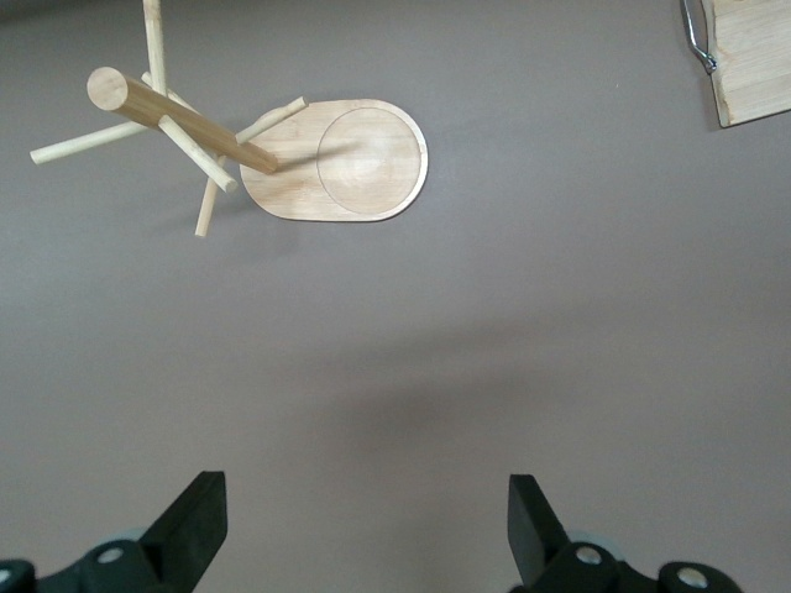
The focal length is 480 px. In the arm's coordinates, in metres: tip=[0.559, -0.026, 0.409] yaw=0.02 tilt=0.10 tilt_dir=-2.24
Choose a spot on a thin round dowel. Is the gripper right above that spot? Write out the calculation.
Thin round dowel: pixel (168, 126)
Spot straight below the gripper: (412, 298)
Gap right in the image ~ -0.148 m
Gap up in the image ~ 0.153 m
Image right, in the arm's axes = (cos(yaw), sin(yaw)) = (cos(0.02), sin(0.02)) = (1.000, 0.020)
Image up, in the arm's axes = (-sin(yaw), cos(yaw)) = (-0.020, 1.000)
Move = gap right * image right + gap up * image up = -0.148 * (1.000, 0.020) + 0.153 * (-0.020, 1.000) = (-0.151, 0.150) m
New position = tip + move = (0.559, -0.026) + (-0.151, 0.150) = (0.408, 0.124) m
Length of the move = sqrt((-0.151)**2 + 0.150**2) = 0.213 m
Lined up (within 0.02 m)? 0.213 >= 0.02, so no
